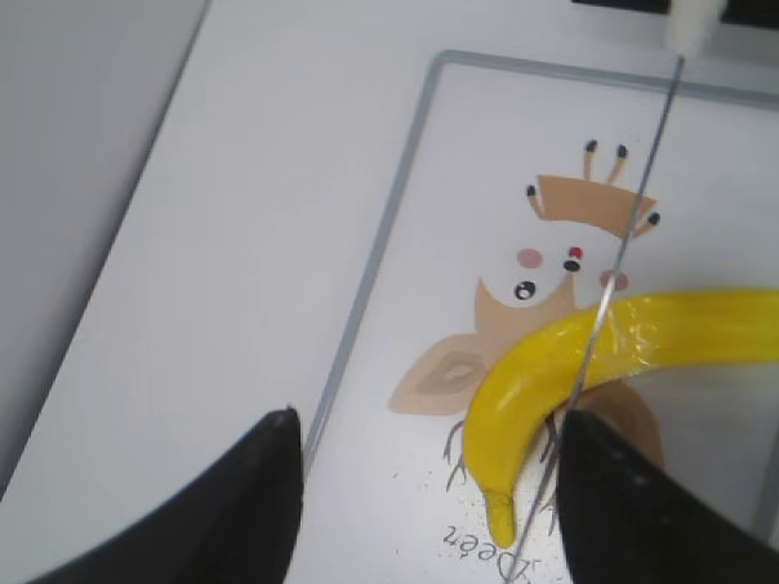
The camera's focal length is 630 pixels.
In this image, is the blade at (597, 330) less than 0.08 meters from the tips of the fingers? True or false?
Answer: False.
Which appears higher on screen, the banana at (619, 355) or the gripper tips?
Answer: The banana at (619, 355).
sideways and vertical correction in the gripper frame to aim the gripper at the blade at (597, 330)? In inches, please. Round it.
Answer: Right 3 inches, down 2 inches.
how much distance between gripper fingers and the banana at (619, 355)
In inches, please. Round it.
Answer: 7 inches.
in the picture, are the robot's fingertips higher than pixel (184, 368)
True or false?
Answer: False.
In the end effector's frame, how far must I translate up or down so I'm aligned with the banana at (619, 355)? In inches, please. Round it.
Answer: Down 2 inches.
